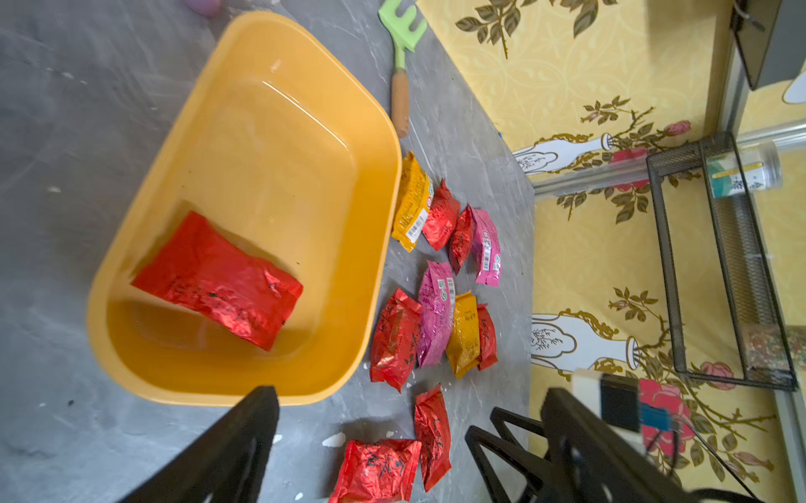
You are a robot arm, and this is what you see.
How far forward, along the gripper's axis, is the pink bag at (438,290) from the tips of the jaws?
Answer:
About 23.8 cm.
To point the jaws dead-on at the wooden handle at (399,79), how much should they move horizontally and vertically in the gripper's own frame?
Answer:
Left 0.7 cm, then up 10.3 cm.
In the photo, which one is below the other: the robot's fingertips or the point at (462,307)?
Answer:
The robot's fingertips.
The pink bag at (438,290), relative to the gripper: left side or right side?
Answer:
Right.
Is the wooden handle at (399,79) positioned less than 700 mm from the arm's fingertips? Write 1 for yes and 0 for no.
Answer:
1
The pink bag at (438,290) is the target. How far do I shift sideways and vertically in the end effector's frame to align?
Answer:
Right 4.4 cm, then down 12.7 cm.
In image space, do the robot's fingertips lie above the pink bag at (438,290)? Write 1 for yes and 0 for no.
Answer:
0.
